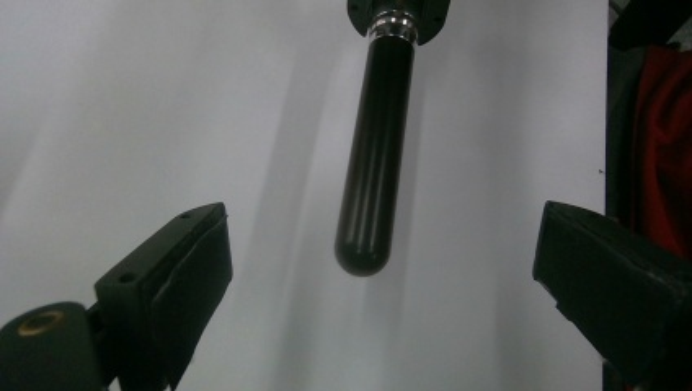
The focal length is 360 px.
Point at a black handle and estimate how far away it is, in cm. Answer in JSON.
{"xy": [368, 204], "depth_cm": 9.8}
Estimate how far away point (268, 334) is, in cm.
15.3
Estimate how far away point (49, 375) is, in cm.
4.9
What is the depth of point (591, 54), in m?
0.201
